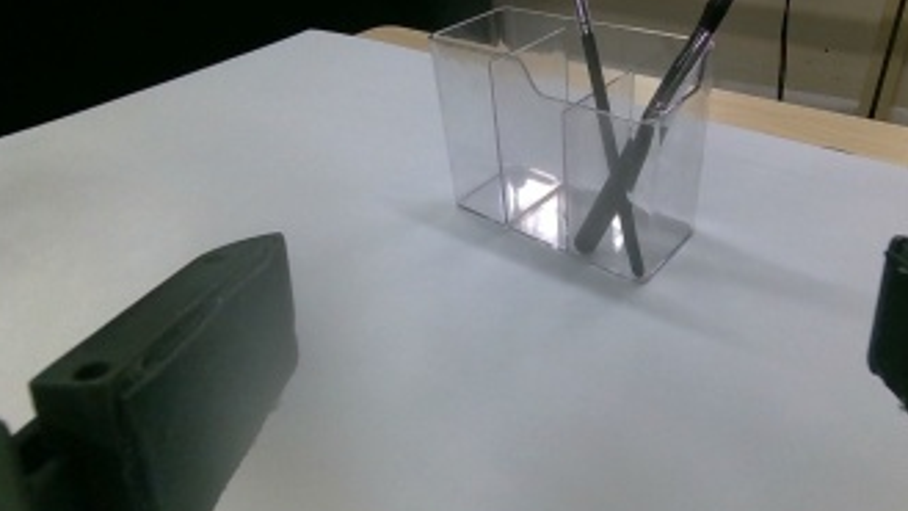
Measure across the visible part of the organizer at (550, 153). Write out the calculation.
Physical span ≈ 13.3 cm
Opposite edges: (442, 121), (700, 165)
Apparent span = √((700 − 442)² + (165 − 121)²) = 262 px
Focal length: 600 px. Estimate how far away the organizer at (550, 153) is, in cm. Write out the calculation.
Distance from the camera = focal length × physical span ÷ apparent span = 600 × 13.3 ÷ 262 = 30.5 cm
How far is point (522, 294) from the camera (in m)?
0.285
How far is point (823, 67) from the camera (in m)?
1.394
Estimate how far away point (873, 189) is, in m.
0.337
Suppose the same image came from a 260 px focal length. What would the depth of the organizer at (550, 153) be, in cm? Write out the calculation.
Distance from the camera = focal length × physical span ÷ apparent span = 260 × 13.3 ÷ 262 = 13.2 cm
